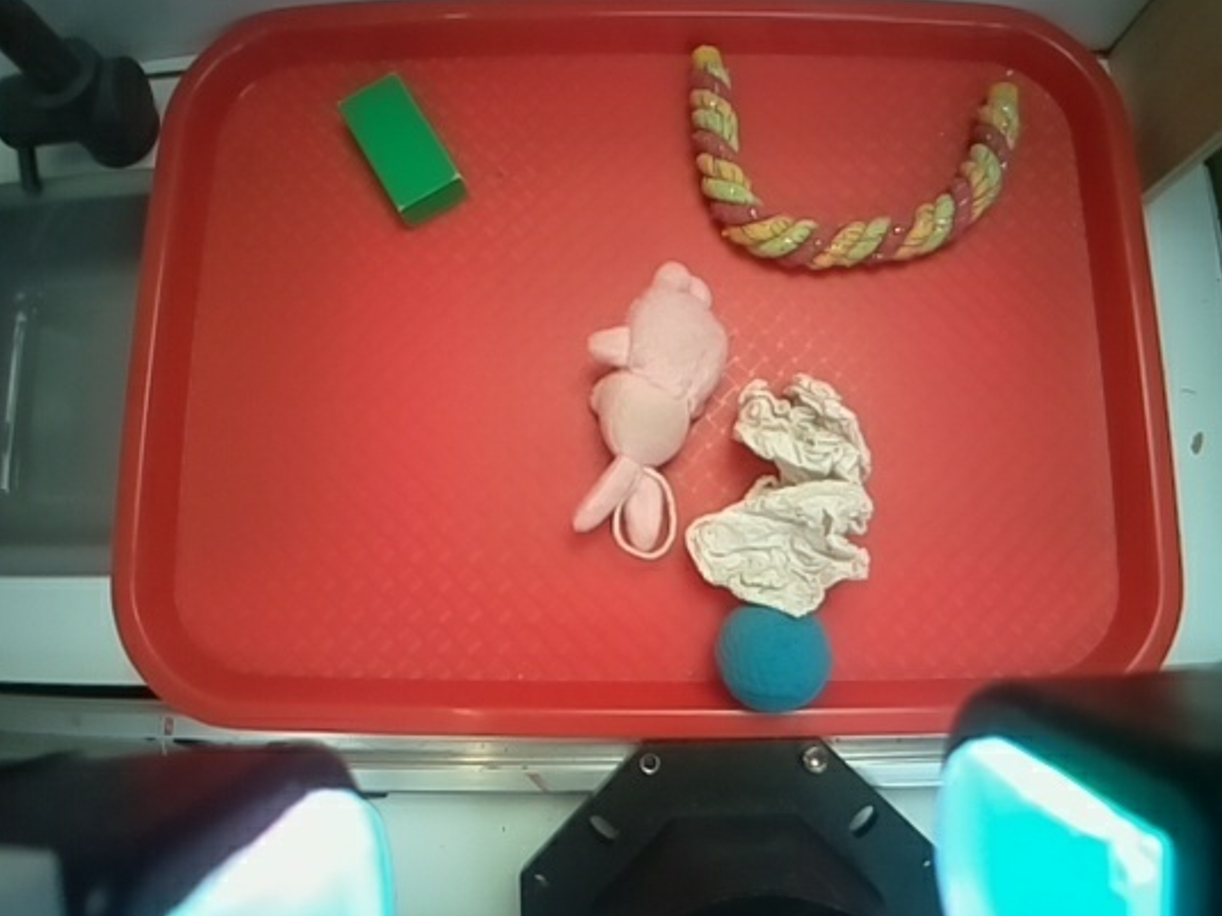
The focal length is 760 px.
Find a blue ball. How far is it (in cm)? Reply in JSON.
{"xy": [773, 661], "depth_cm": 25.5}
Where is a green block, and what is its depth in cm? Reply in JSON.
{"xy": [403, 149], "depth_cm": 29.7}
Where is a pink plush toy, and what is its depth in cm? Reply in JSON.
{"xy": [652, 387], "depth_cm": 26.7}
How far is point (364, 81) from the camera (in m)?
0.31
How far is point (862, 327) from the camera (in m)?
0.30
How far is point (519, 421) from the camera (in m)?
0.29
